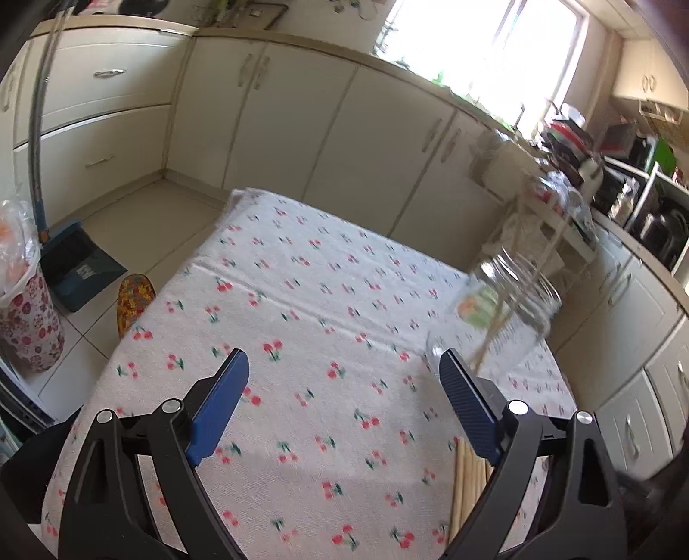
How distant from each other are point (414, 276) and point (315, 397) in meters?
0.226

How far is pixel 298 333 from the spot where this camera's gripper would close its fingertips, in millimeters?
73

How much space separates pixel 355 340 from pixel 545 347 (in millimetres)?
354

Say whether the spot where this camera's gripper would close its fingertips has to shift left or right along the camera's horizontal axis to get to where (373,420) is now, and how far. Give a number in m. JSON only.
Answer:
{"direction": "right", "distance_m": 0.021}

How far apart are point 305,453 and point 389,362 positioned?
0.108 metres

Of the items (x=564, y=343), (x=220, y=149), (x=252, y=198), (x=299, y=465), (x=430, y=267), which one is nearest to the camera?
(x=299, y=465)

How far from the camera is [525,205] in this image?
730mm

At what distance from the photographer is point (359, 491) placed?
118 mm

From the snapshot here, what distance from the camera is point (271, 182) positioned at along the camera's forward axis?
996 millimetres

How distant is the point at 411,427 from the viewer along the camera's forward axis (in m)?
0.167

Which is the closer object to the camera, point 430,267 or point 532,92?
point 430,267

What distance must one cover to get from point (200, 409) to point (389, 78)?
3.232ft

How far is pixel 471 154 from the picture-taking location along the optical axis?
789 mm

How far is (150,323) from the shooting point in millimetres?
142

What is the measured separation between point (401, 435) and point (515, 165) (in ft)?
2.822

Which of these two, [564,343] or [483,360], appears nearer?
[483,360]

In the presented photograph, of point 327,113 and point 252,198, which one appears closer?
point 252,198

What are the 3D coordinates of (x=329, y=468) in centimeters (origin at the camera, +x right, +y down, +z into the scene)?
(-0.8, 10.8, 12.4)

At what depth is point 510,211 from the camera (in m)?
0.796

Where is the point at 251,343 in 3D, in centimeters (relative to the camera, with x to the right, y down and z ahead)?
(-6.2, 4.3, 17.0)

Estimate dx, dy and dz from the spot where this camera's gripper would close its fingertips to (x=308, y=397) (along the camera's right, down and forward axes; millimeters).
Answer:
(-21, 41, 27)

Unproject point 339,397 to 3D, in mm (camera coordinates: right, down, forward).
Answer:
(-2, 79, 167)

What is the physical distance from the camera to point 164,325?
0.147 metres

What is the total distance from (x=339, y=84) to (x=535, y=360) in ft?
3.145

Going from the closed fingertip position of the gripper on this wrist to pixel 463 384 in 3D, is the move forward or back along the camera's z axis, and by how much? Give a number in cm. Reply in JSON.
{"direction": "back", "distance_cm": 4.5}

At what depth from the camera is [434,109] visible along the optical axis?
734 millimetres

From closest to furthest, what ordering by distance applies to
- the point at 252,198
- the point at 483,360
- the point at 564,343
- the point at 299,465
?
1. the point at 299,465
2. the point at 483,360
3. the point at 252,198
4. the point at 564,343
